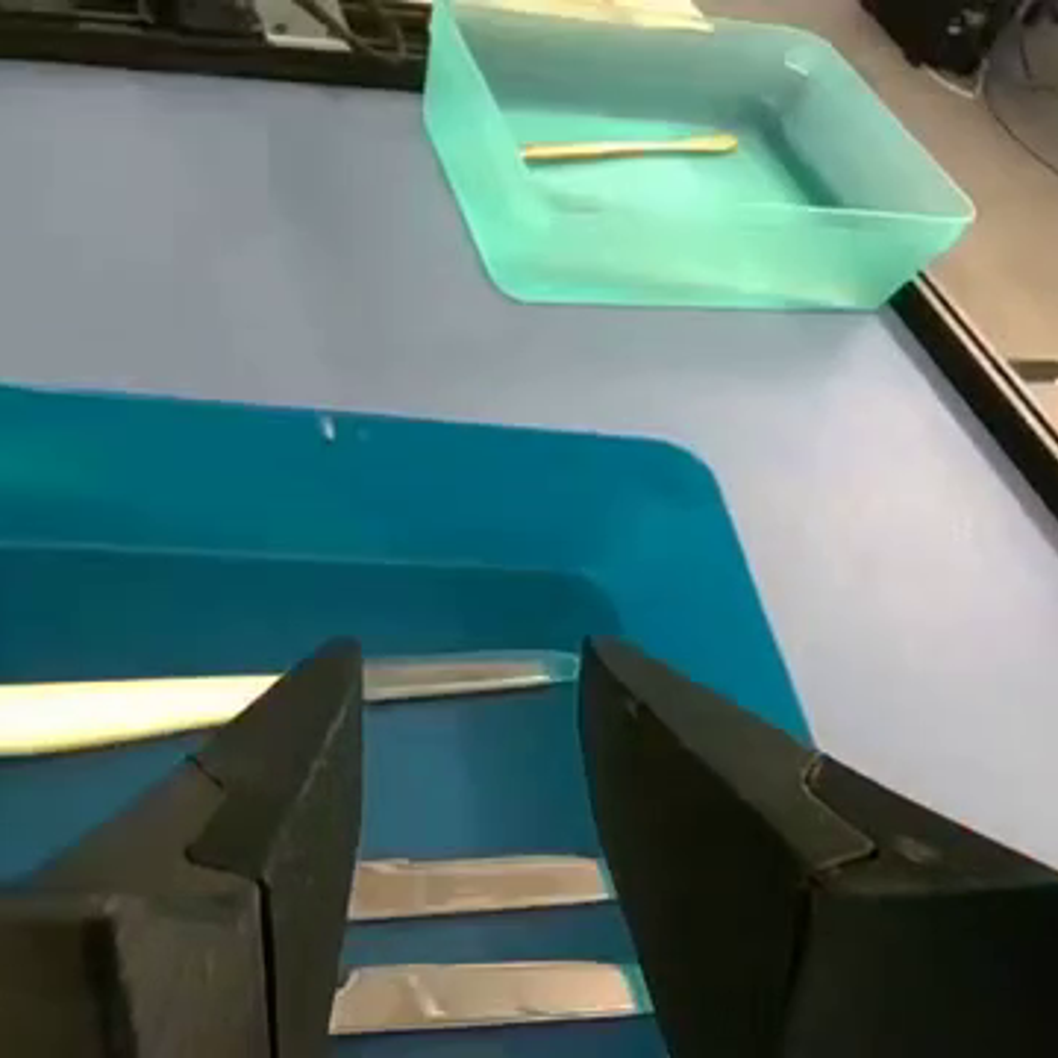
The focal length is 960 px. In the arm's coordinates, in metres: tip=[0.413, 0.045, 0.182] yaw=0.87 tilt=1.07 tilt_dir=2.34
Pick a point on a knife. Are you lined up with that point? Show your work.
Knife: pixel (1, 718)
Where the gripper would land if lowered vertically: (321, 1046)
Error right in the image ≈ -0.097 m
Error up in the image ≈ 0.075 m
Image right, in the arm's axes = (cos(yaw), sin(yaw)) = (cos(0.87), sin(0.87)) = (0.645, 0.764)
Image up, in the arm's axes = (-sin(yaw), cos(yaw)) = (-0.764, 0.645)
Move = error right * image right + error up * image up = -0.097 * (0.645, 0.764) + 0.075 * (-0.764, 0.645) = (-0.120, -0.026) m
New position = tip + move = (0.413, 0.045) + (-0.120, -0.026) = (0.293, 0.019) m
Distance to move = sqrt((-0.120)^2 + (-0.026)^2) = 0.123 m
Lined up (within 0.02 m)? 0.123 >= 0.02, so no
